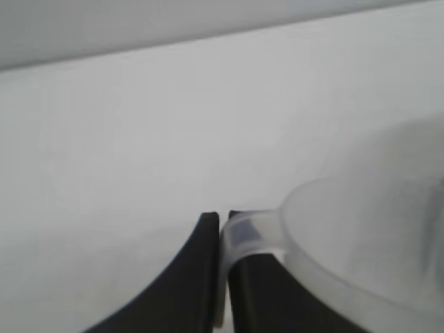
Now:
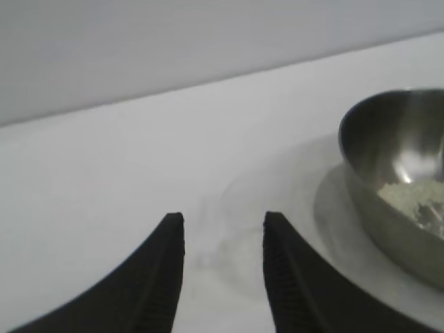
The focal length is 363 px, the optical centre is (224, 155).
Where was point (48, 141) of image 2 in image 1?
[0, 114]
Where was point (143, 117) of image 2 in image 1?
[143, 84]
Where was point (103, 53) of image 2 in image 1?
out of view
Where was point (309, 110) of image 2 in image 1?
[390, 86]
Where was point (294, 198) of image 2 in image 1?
[388, 235]
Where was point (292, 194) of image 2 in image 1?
[384, 228]
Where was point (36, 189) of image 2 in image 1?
out of view
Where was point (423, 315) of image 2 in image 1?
out of view
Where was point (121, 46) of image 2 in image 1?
out of view
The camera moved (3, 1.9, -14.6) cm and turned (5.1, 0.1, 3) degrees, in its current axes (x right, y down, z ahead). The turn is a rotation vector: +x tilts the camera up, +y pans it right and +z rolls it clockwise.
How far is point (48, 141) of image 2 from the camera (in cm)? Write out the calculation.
Same point in image 1: (0, 114)
Lens distortion: small
Without the rotation = (0, 114) rotated by (-5.1, -0.1, -3) degrees = (-1, 158)
Parallax in x = -1 - 48 = -49 px
Pixels from centre = -1 - 224 = -225 px
Depth = (focal length * move right - pixels from centre * move ahead) / parallax = (363 * 3 - (-225) * (-14.6)) / (-49) = (1089 - 3285) / (-49) = -2196 / (-49) = 44.8 cm
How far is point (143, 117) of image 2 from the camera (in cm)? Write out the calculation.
Same point in image 1: (143, 84)
Lens distortion: small
Without the rotation = (143, 84) rotated by (-5.1, -0.1, -3) degrees = (141, 121)
Parallax in y = 121 - 117 = 4 px, too small to triangulate
Estimated depth ≈ 48.4 cm
